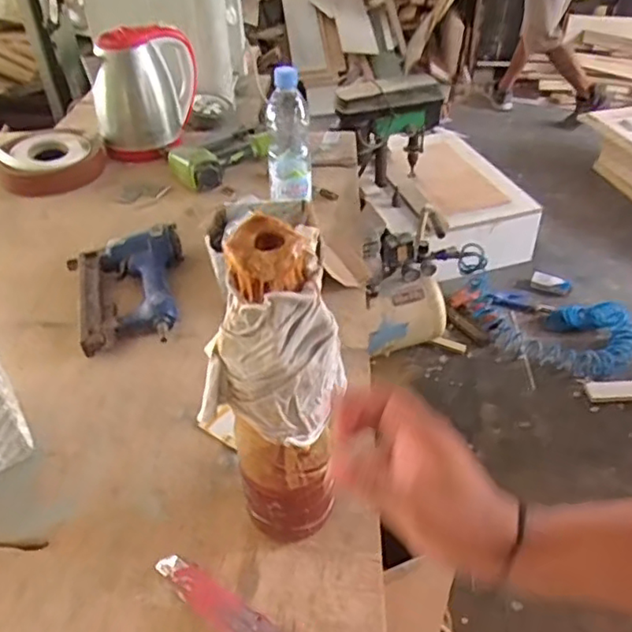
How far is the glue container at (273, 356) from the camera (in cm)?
49.0
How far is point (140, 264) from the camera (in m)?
0.82
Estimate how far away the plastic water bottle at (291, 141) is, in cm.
92.9
